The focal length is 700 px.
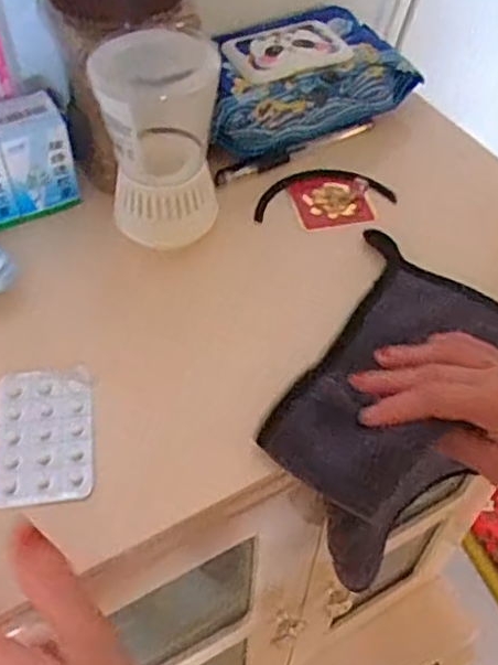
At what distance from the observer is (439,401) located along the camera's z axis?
1.242 feet

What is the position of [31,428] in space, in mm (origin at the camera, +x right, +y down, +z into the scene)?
(-125, 55, 402)

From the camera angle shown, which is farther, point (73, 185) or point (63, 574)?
point (73, 185)

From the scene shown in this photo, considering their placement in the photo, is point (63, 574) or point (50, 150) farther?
point (50, 150)

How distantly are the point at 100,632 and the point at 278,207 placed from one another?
324mm

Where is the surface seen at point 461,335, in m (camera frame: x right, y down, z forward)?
(0.127, 0.002, 0.425)

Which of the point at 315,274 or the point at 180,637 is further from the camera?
the point at 180,637

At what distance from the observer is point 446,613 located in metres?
1.108

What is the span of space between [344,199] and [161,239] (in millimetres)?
146

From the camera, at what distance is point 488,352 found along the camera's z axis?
415mm

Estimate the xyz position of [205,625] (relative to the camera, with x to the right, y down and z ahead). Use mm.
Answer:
(-38, 252, 611)

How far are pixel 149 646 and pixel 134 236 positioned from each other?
0.350 meters

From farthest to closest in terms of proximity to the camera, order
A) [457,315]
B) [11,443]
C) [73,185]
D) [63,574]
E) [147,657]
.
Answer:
[147,657], [73,185], [457,315], [11,443], [63,574]

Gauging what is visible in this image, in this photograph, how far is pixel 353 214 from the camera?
1.697 feet

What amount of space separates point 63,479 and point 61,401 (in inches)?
1.94

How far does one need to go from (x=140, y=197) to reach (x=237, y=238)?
87mm

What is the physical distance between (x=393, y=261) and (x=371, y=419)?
0.129 metres

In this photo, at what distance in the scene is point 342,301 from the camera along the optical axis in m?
0.490

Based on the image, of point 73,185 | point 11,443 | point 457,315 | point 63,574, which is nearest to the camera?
point 63,574

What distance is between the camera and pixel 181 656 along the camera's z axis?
1.991ft

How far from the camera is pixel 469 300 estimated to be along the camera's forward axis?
17.72 inches

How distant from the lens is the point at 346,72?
535 mm

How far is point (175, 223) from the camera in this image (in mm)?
470
